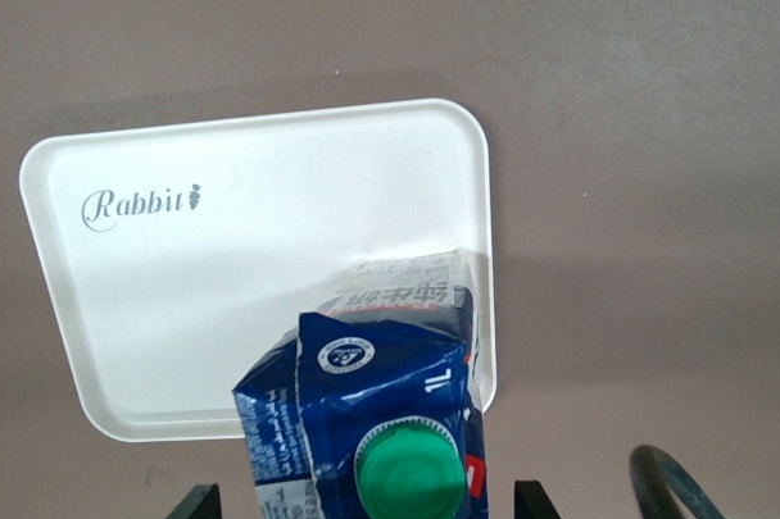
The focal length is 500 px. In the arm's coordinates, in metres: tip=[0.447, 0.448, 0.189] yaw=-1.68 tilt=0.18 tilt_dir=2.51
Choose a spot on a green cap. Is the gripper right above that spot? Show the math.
Green cap: at (409, 485)
Where the gripper would land: (368, 490)
Offset right in the image ≈ 0.015 m
Offset up in the image ≈ 0.019 m
Image right, in the arm's axes = (cos(yaw), sin(yaw)) = (cos(-1.68), sin(-1.68)) = (-0.109, -0.994)
Image up, in the arm's axes = (-sin(yaw), cos(yaw)) = (0.994, -0.109)
Move = offset right * image right + offset up * image up = 0.015 * (-0.109, -0.994) + 0.019 * (0.994, -0.109) = (0.017, -0.017) m
New position = tip + move = (0.447, 0.448) + (0.017, -0.017) = (0.464, 0.431) m
Length of the move = sqrt(0.017^2 + (-0.017)^2) = 0.024 m
Lined up (within 0.02 m)? 0.024 >= 0.02, so no
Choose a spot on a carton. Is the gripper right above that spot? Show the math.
Carton: at (359, 385)
Where the gripper would land: (368, 490)
Offset right in the image ≈ 0.000 m
Offset up in the image ≈ 0.043 m
Image right, in the arm's axes = (cos(yaw), sin(yaw)) = (cos(-1.68), sin(-1.68)) = (-0.109, -0.994)
Image up, in the arm's axes = (-sin(yaw), cos(yaw)) = (0.994, -0.109)
Move = offset right * image right + offset up * image up = 0.000 * (-0.109, -0.994) + 0.043 * (0.994, -0.109) = (0.043, -0.005) m
New position = tip + move = (0.447, 0.448) + (0.043, -0.005) = (0.490, 0.443) m
Length of the move = sqrt(0.043^2 + (-0.005)^2) = 0.043 m
Lined up (within 0.02 m)? 0.043 >= 0.02, so no
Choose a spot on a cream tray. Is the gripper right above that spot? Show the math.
Cream tray: at (244, 255)
Where the gripper would land: (368, 490)
Offset right in the image ≈ -0.109 m
Offset up in the image ≈ 0.047 m
Image right, in the arm's axes = (cos(yaw), sin(yaw)) = (cos(-1.68), sin(-1.68)) = (-0.109, -0.994)
Image up, in the arm's axes = (-sin(yaw), cos(yaw)) = (0.994, -0.109)
Move = offset right * image right + offset up * image up = -0.109 * (-0.109, -0.994) + 0.047 * (0.994, -0.109) = (0.059, 0.103) m
New position = tip + move = (0.447, 0.448) + (0.059, 0.103) = (0.506, 0.551) m
Length of the move = sqrt(0.059^2 + 0.103^2) = 0.119 m
Lined up (within 0.02 m)? 0.119 >= 0.02, so no
